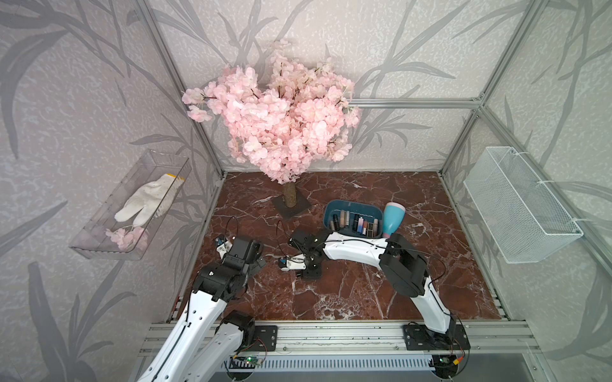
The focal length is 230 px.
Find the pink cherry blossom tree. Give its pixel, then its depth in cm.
(303, 115), 67.5 cm
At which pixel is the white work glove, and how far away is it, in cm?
(151, 200), 68.6 cm
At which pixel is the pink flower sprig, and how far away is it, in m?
(132, 238), 0.609 m
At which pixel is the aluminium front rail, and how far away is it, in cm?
(297, 339), 76.2 cm
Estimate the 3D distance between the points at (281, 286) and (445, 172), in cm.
100.1
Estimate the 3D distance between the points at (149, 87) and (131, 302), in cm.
68.3
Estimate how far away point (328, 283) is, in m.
0.866
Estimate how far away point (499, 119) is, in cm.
89.3
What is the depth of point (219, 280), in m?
0.485
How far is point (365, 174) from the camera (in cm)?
122.0
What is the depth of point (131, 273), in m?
0.704
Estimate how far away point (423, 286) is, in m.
0.557
